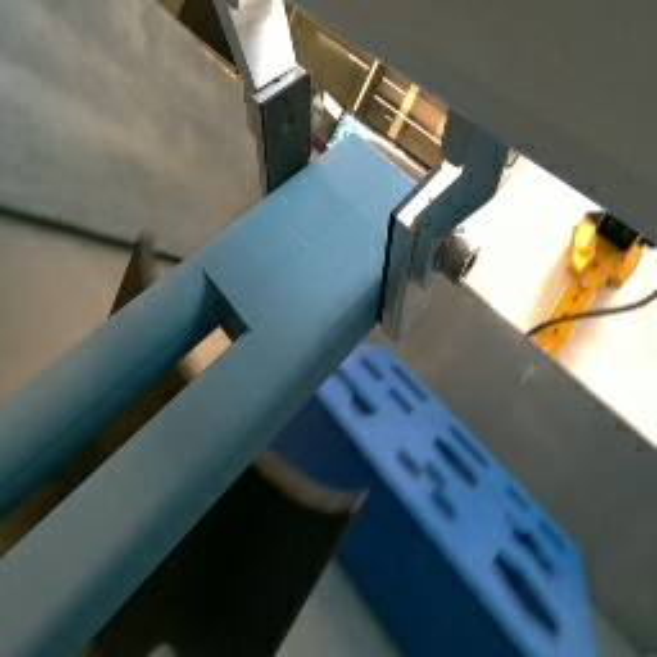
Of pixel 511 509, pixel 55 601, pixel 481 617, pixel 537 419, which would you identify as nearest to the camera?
pixel 55 601

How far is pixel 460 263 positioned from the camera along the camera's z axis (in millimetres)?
162

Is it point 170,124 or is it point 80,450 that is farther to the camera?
point 170,124

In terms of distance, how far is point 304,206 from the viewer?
204 mm

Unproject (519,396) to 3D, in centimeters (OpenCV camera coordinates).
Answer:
(24.6, 6.3, 49.3)

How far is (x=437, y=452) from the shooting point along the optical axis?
29.8 cm

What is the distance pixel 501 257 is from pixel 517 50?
0.546 meters

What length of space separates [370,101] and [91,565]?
300.1 cm

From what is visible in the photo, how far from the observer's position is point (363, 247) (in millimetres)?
190

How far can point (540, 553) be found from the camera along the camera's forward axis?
0.943 ft

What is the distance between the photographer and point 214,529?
14.2 centimetres

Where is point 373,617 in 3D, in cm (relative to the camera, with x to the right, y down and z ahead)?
(2.8, 11.7, 21.4)

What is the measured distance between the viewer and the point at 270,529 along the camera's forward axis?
0.433 feet

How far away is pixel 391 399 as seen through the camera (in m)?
0.325

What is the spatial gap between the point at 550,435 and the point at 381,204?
0.393 metres

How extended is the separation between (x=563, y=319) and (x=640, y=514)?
185mm

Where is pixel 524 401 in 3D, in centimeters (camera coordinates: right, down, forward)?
(25.1, 6.8, 49.0)

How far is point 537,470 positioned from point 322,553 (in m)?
0.439

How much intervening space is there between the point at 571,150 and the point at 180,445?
0.137 metres

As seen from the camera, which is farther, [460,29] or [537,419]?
[537,419]

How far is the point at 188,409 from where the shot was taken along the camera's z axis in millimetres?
152

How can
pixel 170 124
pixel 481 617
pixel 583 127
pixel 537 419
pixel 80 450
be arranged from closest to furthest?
pixel 583 127 < pixel 80 450 < pixel 481 617 < pixel 170 124 < pixel 537 419

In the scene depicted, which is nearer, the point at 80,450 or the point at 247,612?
the point at 247,612
